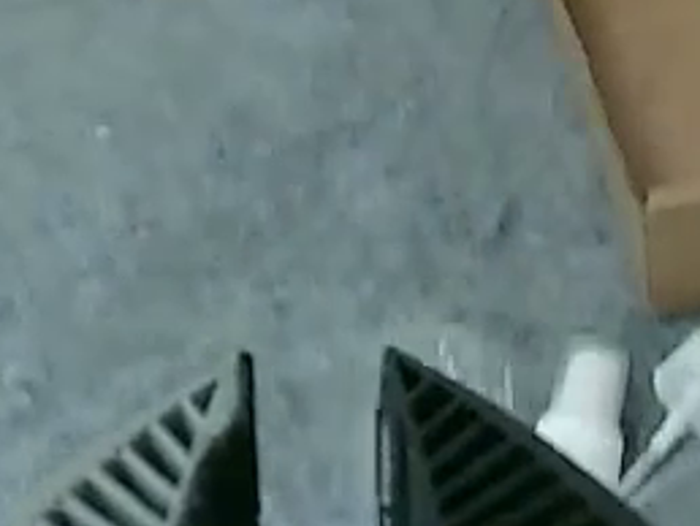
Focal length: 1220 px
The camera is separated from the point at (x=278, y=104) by 41.8 cm.
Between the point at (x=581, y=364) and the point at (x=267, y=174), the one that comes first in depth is the point at (x=581, y=364).
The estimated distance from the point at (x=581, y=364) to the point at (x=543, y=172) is 7.6 cm.
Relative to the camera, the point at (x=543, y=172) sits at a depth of 37.3 cm.
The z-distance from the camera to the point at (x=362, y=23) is 43.1 cm.
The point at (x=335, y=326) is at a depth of 36.0 cm.
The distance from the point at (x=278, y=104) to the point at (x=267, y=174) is 3.1 cm.
